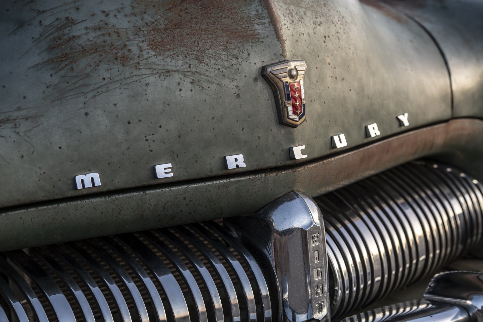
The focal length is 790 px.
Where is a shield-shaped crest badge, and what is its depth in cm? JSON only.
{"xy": [288, 89], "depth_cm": 141.7}
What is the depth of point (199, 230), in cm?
152.6
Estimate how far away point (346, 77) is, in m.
1.535
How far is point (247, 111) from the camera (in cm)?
140.5
